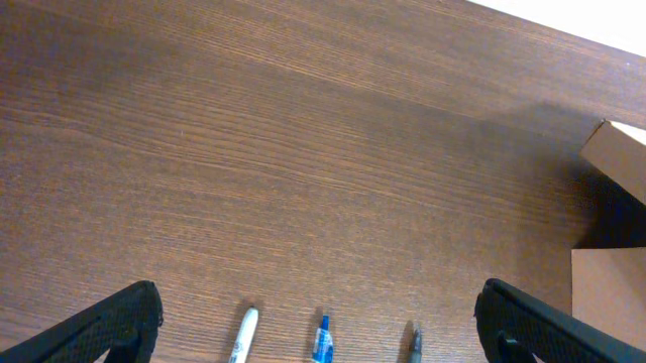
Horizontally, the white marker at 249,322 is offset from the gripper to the left.
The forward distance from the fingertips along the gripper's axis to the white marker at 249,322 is 105 mm.
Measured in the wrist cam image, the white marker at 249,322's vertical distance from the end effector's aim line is 132 mm down.
